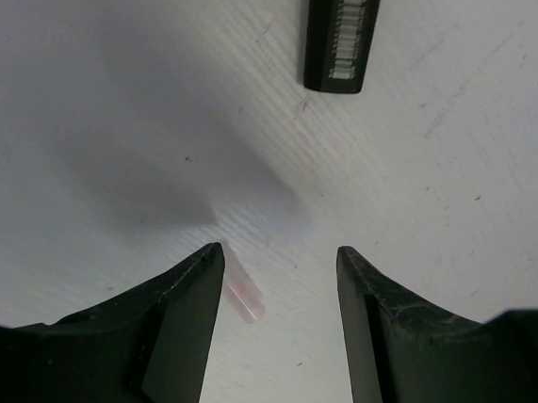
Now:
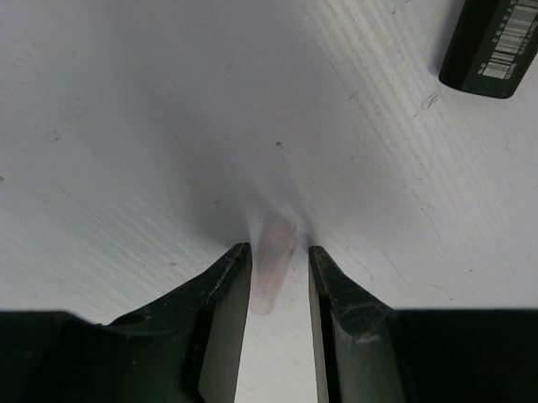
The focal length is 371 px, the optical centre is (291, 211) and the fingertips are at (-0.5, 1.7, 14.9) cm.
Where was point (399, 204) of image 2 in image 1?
[301, 195]
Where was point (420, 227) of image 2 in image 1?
[323, 212]
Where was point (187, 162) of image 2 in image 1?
[108, 187]
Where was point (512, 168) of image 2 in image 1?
[381, 149]
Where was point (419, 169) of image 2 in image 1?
[310, 162]
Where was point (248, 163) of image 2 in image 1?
[163, 180]
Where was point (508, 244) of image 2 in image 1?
[398, 214]
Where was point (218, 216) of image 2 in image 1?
[144, 233]
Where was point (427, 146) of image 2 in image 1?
[311, 142]
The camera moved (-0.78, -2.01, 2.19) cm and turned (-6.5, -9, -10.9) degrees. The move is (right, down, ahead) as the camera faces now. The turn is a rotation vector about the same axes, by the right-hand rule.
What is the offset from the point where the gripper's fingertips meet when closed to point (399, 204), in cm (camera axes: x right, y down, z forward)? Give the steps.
Match in image 1: (301, 195)
Lens distortion: small
Without the rotation = (301, 195) rotated by (6.5, 9, 10.9) degrees = (367, 160)
Shift in y = 160 − 204 = -44 px
Pixels from centre = 160 − 211 = -51 px
Depth = (focal length × move down − pixels from centre × move ahead) ÷ shift = (371 × (-2.01) − (-51) × 2.19) ÷ (-44) = (-745.71 − (-111.69)) ÷ (-44) = -634.02 ÷ (-44) = 14.4 cm
Right of the camera = (x − centre x) × depth ÷ focal length = (399 − 291) × 14.4 ÷ 371 = 4.2 cm
Down from the camera = (y − centre y) × depth ÷ focal length = (204 − 211) × 14.4 ÷ 371 = -0.3 cm
From the fingertips = (right, down, depth) − fingertips = (4.2, -0.3, 14.4) − (-0.5, 1.7, 14.9) = (4.7, -2.0, -0.5) cm
Between the fingers? maybe
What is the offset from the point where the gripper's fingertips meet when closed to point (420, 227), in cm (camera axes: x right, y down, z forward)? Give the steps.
Match in image 1: (323, 212)
Lens distortion: small
Without the rotation = (323, 212) rotated by (6.5, 9, 10.9) degrees = (386, 181)
Shift in y = 181 − 227 = -46 px
Pixels from centre = 181 − 211 = -30 px
Depth = (focal length × move down − pixels from centre × move ahead) ÷ shift = (371 × (-2.01) − (-30) × 2.19) ÷ (-46) = (-745.71 − (-65.7)) ÷ (-46) = -680.01 ÷ (-46) = 14.8 cm
Right of the camera = (x − centre x) × depth ÷ focal length = (420 − 291) × 14.8 ÷ 371 = 5.1 cm
Down from the camera = (y − centre y) × depth ÷ focal length = (227 − 211) × 14.8 ÷ 371 = 0.6 cm
From the fingertips = (right, down, depth) − fingertips = (5.1, 0.6, 14.8) − (-0.5, 1.7, 14.9) = (5.6, -1.1, -0.1) cm
Between the fingers? no
